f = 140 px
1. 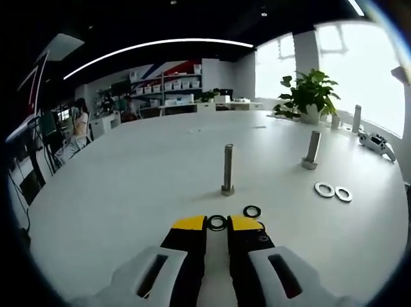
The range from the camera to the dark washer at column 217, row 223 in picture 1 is 11.2 centimetres.
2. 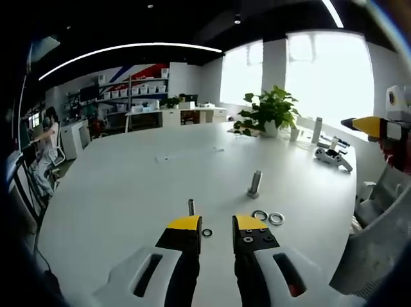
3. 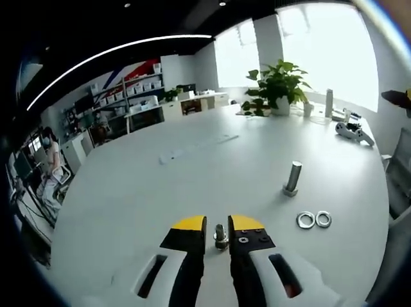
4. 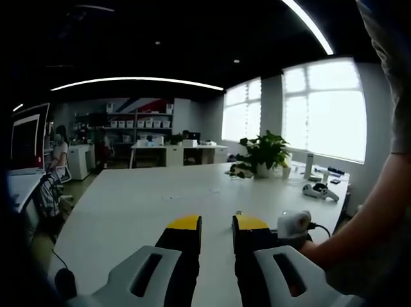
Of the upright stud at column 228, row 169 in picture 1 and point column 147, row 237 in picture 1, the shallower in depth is point column 147, row 237 in picture 1.
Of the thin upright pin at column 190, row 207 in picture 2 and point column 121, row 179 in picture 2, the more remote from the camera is point column 121, row 179 in picture 2.
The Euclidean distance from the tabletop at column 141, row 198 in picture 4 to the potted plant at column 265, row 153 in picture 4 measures 83.1 centimetres.
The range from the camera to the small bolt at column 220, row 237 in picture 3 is 13.7 centimetres.
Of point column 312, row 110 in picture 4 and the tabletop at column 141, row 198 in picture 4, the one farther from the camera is point column 312, row 110 in picture 4.
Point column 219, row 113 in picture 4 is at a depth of 461.3 centimetres.
